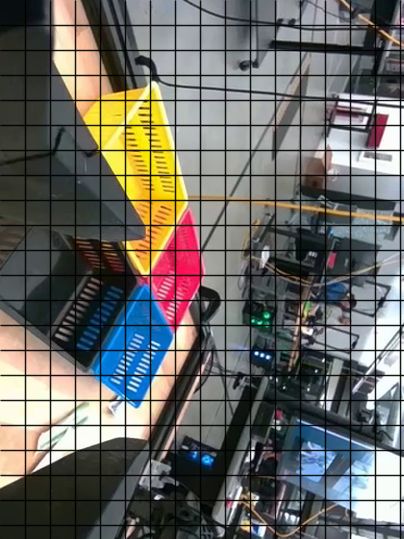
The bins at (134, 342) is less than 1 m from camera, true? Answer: Yes
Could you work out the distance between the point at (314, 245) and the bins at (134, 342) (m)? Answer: 3.79
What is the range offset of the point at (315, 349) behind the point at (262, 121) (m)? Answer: 1.16
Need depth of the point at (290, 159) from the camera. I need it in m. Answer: 4.42
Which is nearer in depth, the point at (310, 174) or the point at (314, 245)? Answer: point at (314, 245)
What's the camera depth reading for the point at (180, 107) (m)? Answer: 1.95
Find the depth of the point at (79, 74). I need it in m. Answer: 0.31
